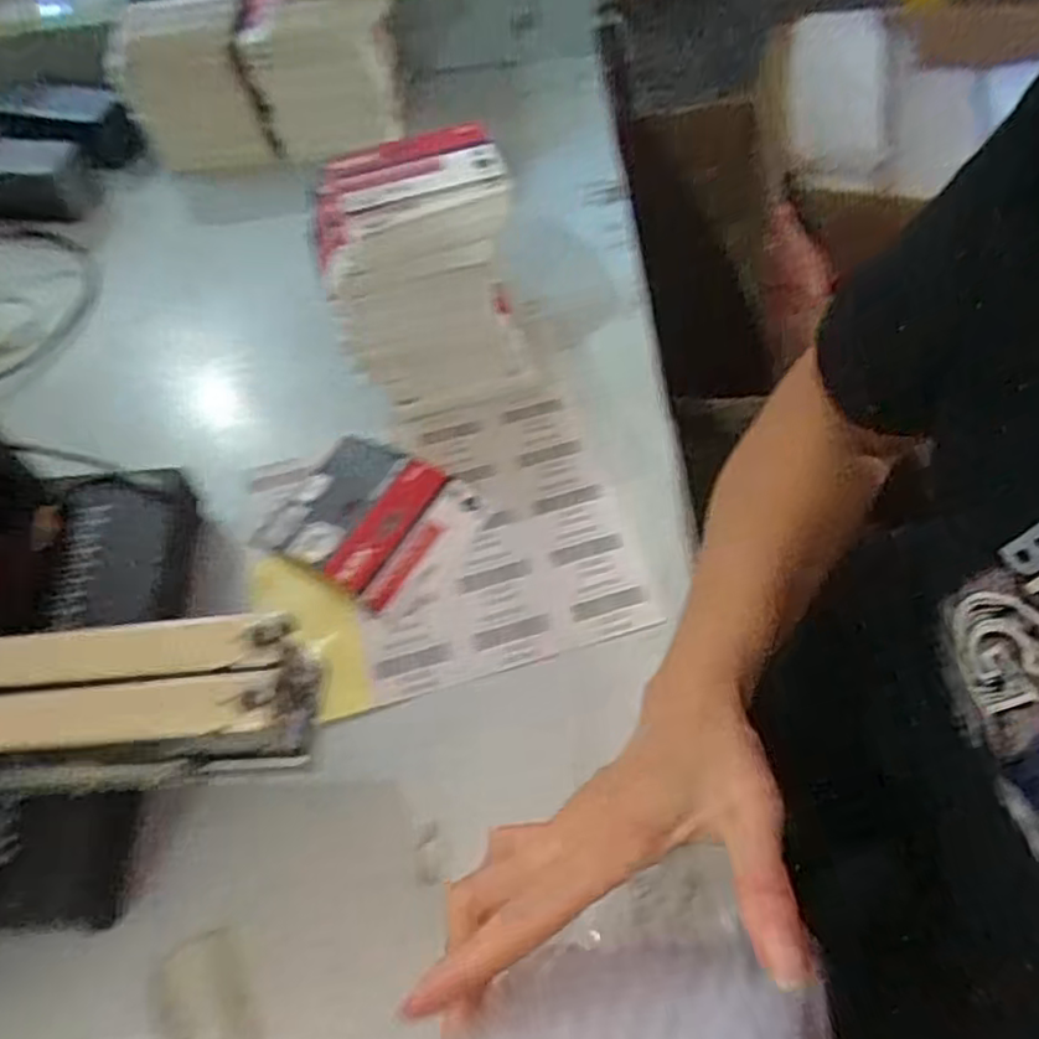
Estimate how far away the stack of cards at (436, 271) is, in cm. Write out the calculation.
Edges: (391, 141), (464, 405)
Real size ≈ 18.5 cm
Apparent size = √((464 − 391)² + (405 − 141)²) = 274 px
Focal length ≈ 820 px
Depth = focal length × real size / apparent size = 820 × 18.5 / 274 = 55.4 cm
